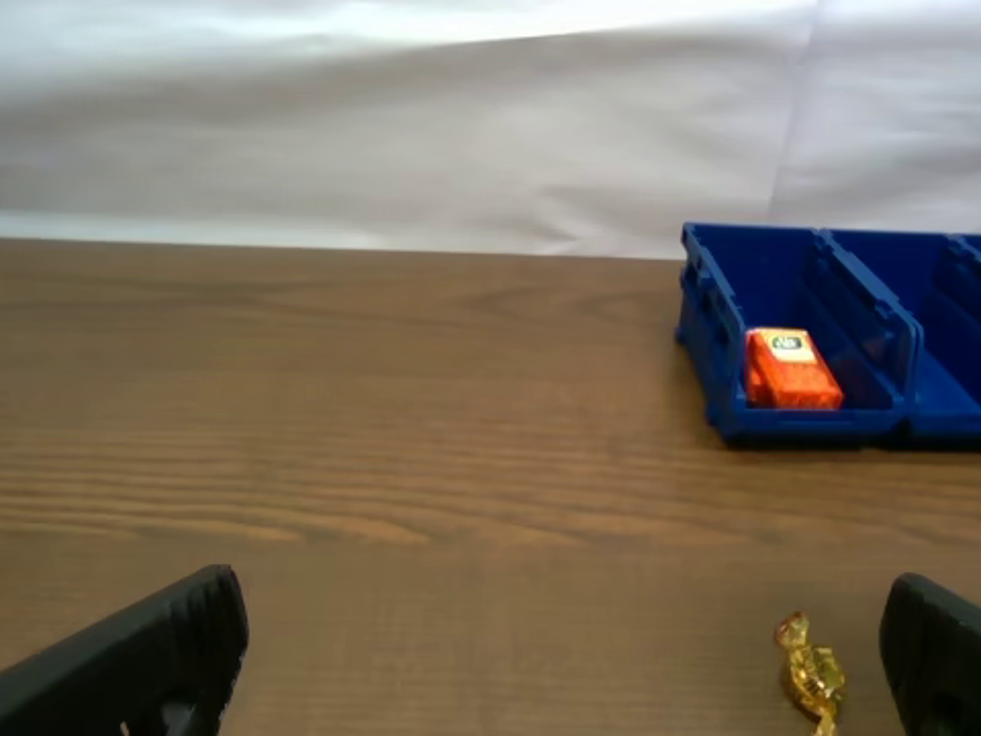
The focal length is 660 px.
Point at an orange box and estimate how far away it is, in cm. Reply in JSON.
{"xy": [789, 377], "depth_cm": 37.4}
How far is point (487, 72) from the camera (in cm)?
52.0
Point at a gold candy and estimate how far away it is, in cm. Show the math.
Position in the image: (812, 671)
Edge pixels: (787, 688), (836, 663)
Size in pixels = √((836 − 787)² + (688 − 663)²) = 55 px
True size ≈ 2.2 cm
Distance from the camera = focal length × true size ÷ size in pixels = 660 × 2.2 ÷ 55 = 26.4 cm
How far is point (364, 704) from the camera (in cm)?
24.9
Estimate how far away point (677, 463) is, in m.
0.375
